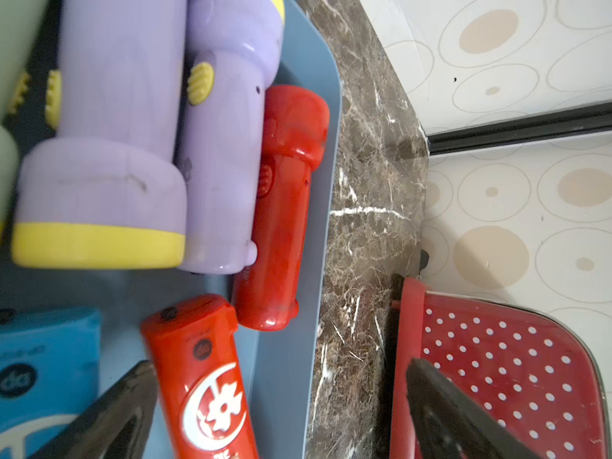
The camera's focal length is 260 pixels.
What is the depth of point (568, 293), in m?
0.387
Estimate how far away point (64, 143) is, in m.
0.071
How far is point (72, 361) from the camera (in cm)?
7.3
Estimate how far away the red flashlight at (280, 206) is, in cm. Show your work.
Real span ~ 11.9 cm
Endpoints: (260, 329), (300, 88)
Span in the image = sqrt((300 - 260)**2 + (329 - 88)**2) = 244 px
Distance from the camera = focal length * real span / span in the image = 260 * 11.9 / 244 = 12.7 cm
